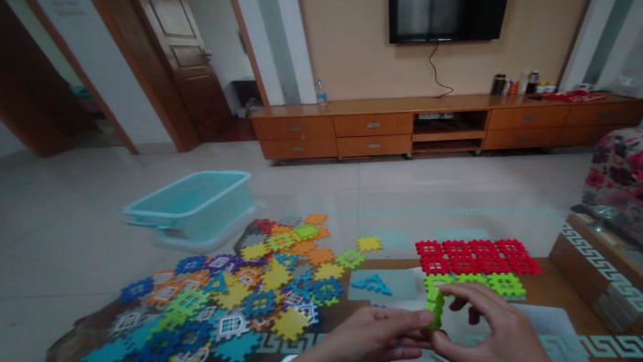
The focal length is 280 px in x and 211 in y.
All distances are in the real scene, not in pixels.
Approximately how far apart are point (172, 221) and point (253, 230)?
251 mm

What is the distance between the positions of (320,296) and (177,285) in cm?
28.4

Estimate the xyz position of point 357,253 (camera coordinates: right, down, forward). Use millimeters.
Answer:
(78, 202, 591)

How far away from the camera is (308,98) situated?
2134 mm

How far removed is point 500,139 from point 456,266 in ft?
5.45

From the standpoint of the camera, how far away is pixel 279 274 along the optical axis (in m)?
0.57

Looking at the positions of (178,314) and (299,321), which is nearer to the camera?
(299,321)

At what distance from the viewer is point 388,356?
0.32m

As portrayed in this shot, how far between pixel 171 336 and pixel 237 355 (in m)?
0.12

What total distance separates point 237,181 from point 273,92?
1674 millimetres

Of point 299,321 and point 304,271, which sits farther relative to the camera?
point 304,271

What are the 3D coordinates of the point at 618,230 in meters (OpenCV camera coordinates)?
(1.168, 0.259, 0.917)

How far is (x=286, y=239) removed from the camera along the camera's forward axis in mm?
663

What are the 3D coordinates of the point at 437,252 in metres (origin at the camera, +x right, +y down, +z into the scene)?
(0.239, 0.195, 0.549)

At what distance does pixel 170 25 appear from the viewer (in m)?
2.41

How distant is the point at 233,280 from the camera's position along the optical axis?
57.4cm

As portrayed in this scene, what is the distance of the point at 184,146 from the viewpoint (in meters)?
2.90

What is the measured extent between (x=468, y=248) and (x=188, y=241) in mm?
636

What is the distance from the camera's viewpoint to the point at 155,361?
456mm

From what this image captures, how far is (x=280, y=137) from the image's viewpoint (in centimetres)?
204.1
